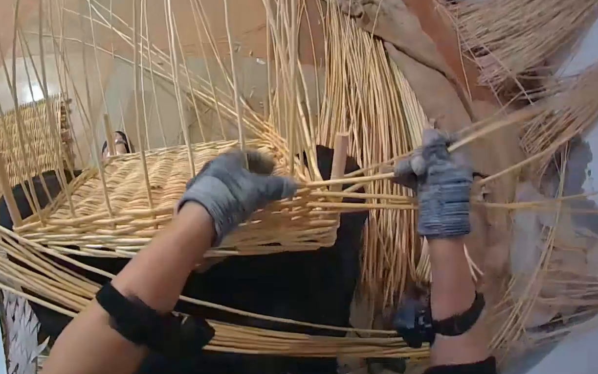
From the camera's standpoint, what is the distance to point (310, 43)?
1078 mm

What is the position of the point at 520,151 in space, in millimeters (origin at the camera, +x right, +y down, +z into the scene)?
(1148, -143, 1225)

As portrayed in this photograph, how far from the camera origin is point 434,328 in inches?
11.84

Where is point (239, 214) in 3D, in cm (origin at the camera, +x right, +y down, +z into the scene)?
(-5.4, 2.5, 26.9)

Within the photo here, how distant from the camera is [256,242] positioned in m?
0.357

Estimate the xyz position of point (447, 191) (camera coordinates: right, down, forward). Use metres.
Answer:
(0.149, 0.008, 0.274)

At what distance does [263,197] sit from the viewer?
29.5cm

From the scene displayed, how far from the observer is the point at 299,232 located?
362mm

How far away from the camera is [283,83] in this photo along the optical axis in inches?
39.48

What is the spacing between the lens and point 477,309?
0.960 feet

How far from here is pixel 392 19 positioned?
1139 millimetres

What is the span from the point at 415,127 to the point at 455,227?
0.820 meters

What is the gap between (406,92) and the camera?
1051 millimetres
